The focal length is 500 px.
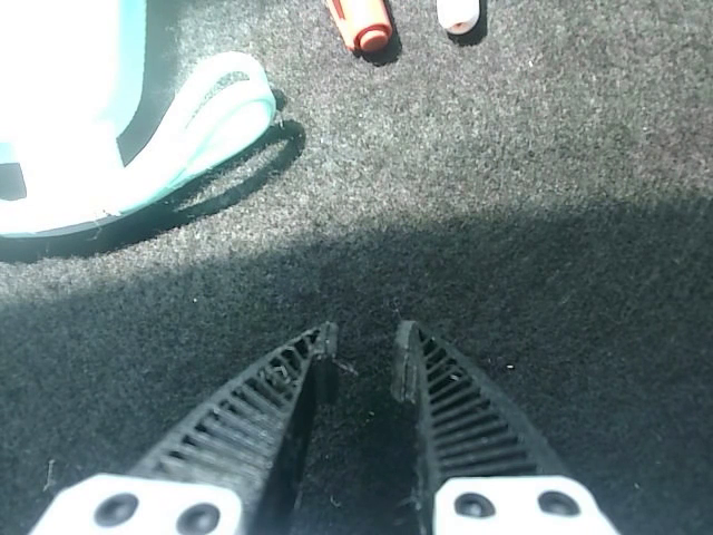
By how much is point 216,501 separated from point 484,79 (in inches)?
5.21

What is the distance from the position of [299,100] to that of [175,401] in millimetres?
99

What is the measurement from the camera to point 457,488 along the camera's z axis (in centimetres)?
7.7

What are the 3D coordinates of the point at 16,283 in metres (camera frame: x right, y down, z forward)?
(-0.115, 0.005, 0.163)

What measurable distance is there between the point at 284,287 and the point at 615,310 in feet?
0.304

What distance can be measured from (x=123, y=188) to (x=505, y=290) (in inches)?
4.51

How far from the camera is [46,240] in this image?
0.539 ft

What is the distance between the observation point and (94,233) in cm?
16.2

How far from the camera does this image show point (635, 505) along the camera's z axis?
12.6 cm

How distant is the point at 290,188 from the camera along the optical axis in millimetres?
155

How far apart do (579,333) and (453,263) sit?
0.126 feet

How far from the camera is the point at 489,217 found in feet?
0.473

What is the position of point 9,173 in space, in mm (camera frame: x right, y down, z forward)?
(-117, -31, 163)

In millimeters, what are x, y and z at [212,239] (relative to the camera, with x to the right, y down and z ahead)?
(-49, -9, 156)

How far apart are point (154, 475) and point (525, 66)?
14.2 centimetres

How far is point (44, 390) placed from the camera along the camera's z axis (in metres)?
0.155

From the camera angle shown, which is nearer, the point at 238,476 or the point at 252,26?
the point at 238,476

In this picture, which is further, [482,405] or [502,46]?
[502,46]

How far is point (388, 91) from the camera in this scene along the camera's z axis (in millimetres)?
156

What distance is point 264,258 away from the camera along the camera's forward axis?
152 millimetres
